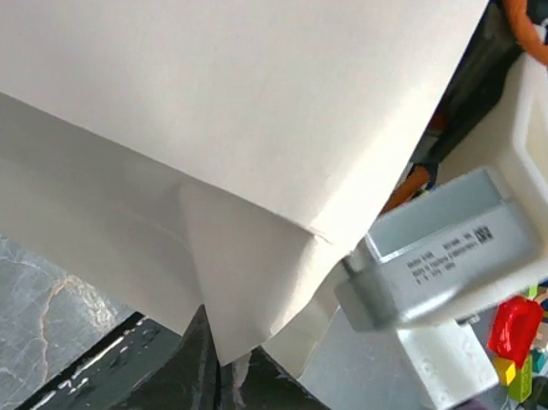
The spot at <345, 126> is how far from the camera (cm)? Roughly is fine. about 9 cm
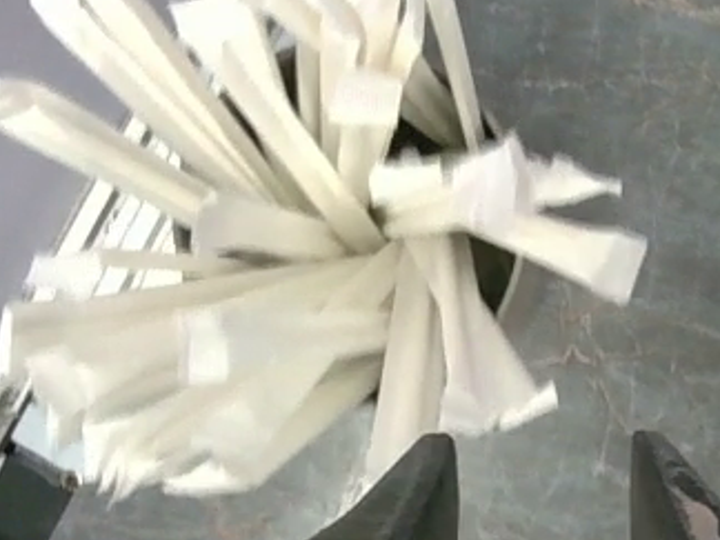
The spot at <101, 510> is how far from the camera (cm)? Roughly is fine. about 47 cm
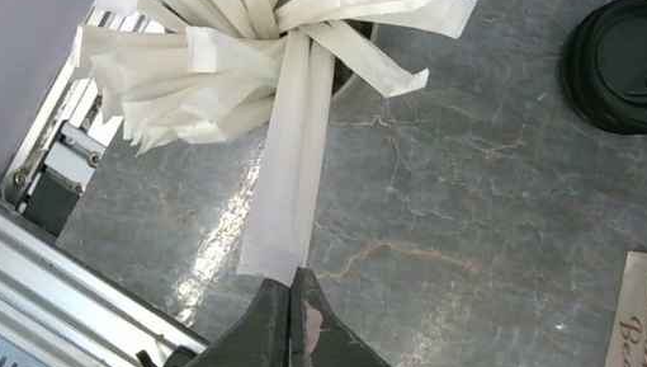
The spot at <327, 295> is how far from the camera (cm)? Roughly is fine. about 43 cm
